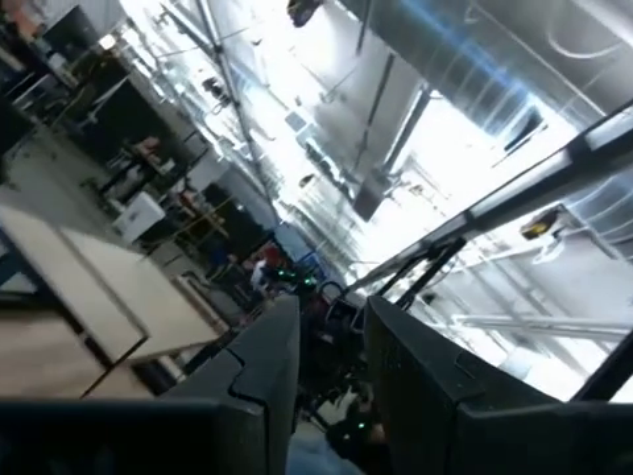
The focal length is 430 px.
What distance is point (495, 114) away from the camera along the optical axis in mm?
2536

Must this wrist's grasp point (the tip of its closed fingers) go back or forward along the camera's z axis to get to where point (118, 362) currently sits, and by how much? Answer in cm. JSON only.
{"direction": "forward", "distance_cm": 23.7}

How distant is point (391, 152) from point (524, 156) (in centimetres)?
132.9

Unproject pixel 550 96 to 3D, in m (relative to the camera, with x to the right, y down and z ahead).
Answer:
(1.194, -0.718, 2.224)

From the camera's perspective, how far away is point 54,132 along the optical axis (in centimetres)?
446.0

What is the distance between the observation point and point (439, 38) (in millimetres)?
2481

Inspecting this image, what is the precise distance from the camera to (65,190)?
4800 millimetres

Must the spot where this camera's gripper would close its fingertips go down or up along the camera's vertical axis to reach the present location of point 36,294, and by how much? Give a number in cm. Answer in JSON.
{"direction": "down", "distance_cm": 6.6}

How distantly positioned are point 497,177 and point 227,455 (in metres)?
3.177

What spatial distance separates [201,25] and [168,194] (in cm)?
181.2

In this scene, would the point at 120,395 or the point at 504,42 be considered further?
the point at 504,42

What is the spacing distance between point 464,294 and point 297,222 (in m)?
1.857

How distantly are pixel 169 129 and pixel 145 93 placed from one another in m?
0.445

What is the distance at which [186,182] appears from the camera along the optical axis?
474.1cm

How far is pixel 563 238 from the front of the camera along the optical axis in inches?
120.48

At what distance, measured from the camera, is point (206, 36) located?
14.317 feet

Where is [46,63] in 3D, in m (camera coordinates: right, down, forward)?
(-2.244, -1.443, 3.438)

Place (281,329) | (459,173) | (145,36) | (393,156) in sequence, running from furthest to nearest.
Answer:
(145,36)
(393,156)
(459,173)
(281,329)

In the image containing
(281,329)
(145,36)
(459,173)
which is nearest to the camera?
(281,329)

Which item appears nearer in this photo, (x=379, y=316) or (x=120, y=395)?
(x=379, y=316)

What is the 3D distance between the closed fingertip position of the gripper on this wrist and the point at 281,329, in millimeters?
30

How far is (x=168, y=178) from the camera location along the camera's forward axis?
471.8cm

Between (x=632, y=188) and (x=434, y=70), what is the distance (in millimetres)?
1255

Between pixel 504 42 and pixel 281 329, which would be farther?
pixel 504 42

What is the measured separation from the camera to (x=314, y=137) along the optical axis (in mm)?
4546

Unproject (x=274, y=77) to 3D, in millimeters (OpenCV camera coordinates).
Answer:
(-425, -1625, 4326)

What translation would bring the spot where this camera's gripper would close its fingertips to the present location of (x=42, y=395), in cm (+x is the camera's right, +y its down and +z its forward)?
(-32.3, 16.3, 36.7)
